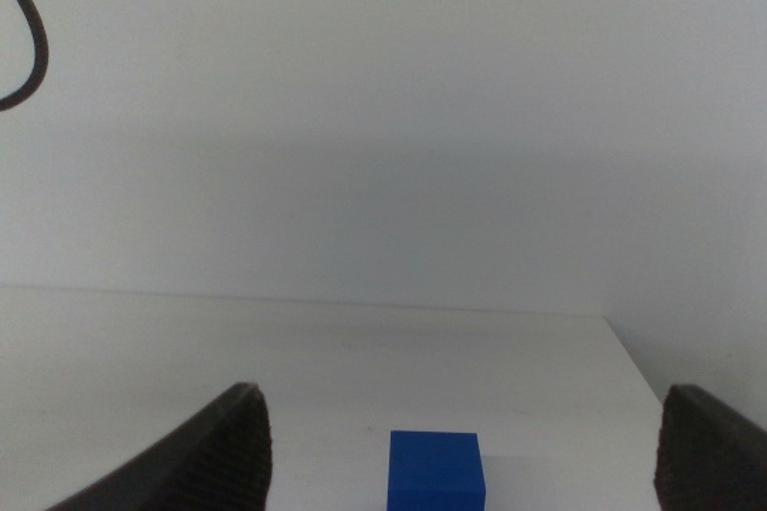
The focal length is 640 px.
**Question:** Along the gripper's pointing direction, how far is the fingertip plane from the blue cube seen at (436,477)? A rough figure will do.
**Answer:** Roughly 17 cm

